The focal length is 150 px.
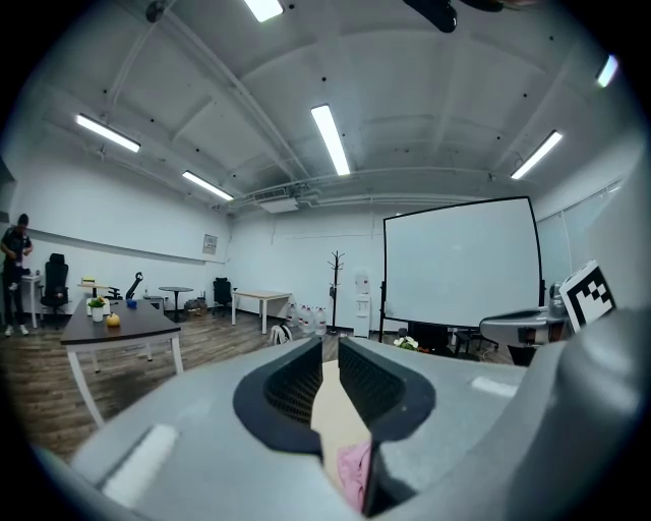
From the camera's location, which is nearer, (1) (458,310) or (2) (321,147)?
(1) (458,310)

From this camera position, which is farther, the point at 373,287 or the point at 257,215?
the point at 257,215

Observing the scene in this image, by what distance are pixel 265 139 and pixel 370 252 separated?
287.1 cm

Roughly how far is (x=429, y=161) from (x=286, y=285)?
435.8cm

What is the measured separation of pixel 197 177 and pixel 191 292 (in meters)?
2.963

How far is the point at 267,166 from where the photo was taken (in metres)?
2.702

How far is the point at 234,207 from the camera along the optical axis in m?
3.835

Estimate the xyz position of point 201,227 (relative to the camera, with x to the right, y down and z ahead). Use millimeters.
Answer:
(-3531, -999, 3559)

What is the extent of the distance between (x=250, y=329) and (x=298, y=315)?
1.065 metres

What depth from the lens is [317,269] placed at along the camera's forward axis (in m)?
3.451

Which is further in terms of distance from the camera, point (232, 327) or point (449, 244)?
point (232, 327)

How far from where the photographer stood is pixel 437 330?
1.342 meters

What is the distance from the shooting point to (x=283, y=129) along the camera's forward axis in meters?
2.053

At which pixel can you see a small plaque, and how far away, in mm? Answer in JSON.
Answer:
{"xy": [209, 244], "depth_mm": 3827}

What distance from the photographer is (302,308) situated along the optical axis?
3265 millimetres

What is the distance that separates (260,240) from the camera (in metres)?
4.111

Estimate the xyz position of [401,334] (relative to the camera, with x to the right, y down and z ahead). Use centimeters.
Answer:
(66.1, 64.2, 123.1)

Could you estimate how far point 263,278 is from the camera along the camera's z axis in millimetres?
3892
